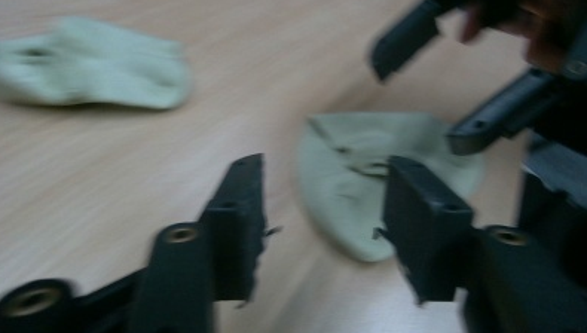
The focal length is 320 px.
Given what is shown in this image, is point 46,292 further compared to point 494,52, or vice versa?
point 494,52

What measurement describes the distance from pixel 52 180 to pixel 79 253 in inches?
1.74

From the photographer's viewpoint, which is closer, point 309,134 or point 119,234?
point 119,234

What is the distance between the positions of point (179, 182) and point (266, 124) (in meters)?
0.070

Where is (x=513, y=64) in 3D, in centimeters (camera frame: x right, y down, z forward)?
(24.3, -11.2, 35.3)

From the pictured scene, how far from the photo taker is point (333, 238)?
16.3 cm

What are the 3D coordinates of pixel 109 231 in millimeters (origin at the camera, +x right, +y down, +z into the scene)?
(-82, 29, 143)

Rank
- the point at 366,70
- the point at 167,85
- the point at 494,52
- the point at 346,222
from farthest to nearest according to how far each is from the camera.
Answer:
the point at 494,52, the point at 366,70, the point at 167,85, the point at 346,222

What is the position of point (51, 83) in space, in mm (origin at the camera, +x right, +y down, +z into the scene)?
(-134, -46, 179)

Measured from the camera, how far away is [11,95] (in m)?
0.176

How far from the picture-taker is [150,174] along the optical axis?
0.550 ft

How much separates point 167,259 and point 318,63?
240 millimetres

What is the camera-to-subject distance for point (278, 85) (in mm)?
241

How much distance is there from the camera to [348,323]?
0.137 meters

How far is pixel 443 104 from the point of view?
26.9cm

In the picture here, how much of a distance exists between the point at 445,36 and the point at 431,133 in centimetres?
21.0

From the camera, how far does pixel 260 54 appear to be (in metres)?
0.266

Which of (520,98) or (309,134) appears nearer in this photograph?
(520,98)

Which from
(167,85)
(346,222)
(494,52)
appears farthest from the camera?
(494,52)

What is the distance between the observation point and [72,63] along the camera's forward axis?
19.2 centimetres

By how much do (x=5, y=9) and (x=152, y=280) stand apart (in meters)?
0.292

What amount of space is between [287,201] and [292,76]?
11.9 centimetres

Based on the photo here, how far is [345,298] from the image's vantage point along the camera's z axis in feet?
0.471
